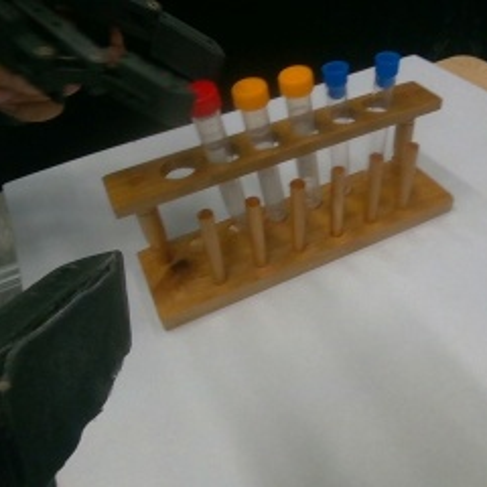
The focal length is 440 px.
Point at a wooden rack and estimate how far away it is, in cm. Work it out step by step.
Position in the image: (210, 266)
Edge pixels: (140, 251), (411, 137)
Size in the image = sqrt((411 - 140)^2 + (251 - 137)^2) = 294 px
Physical size ≈ 22.5 cm
Distance = focal length * physical size / size in the image = 440 * 22.5 / 294 = 33.7 cm
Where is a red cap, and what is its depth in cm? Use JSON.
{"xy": [207, 102], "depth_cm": 24.1}
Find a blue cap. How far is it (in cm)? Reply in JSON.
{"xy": [386, 57], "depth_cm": 29.2}
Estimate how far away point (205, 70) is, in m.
0.253
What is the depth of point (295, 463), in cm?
22.8
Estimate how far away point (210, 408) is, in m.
0.251
